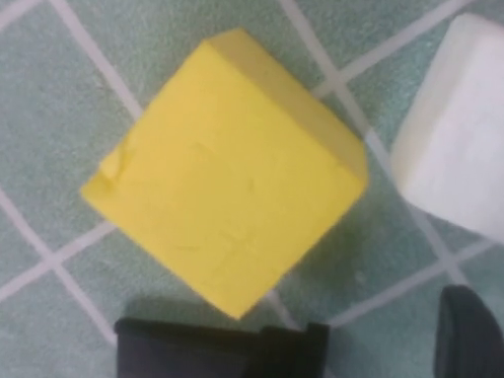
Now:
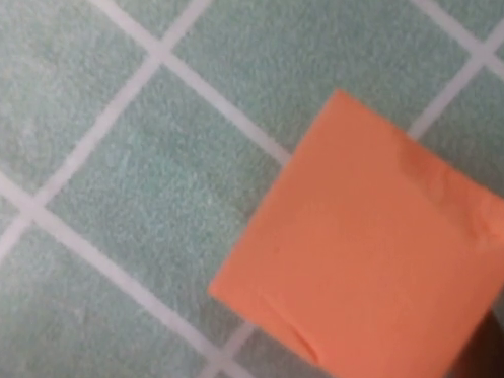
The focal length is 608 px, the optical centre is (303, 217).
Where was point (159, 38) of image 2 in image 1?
out of view
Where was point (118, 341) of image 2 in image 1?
out of view
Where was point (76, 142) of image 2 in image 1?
out of view
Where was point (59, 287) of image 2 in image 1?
out of view
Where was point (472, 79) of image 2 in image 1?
out of view
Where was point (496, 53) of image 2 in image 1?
out of view
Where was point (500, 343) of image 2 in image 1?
on the gripper
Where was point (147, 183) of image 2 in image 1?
out of view
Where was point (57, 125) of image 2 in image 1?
out of view
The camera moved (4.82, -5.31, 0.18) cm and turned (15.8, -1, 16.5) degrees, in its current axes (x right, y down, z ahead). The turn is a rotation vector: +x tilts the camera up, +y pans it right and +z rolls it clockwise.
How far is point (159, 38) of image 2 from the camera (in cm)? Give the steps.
In image 1: out of view, so can't triangulate
Depth ≈ 11.8 cm
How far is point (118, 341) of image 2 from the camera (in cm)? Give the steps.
In image 1: out of view, so can't triangulate
Depth ≈ 12.3 cm
